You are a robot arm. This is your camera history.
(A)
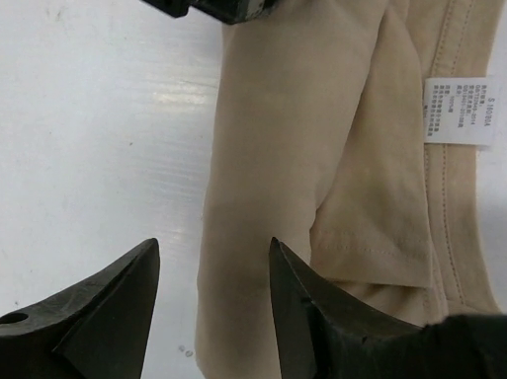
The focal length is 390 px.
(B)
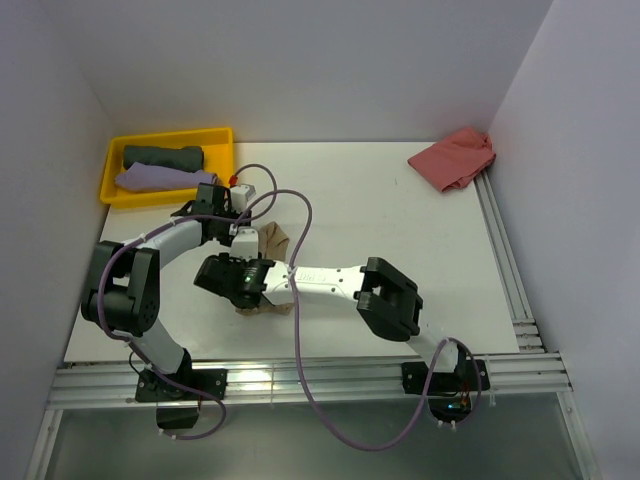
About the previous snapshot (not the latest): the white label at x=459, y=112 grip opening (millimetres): 32
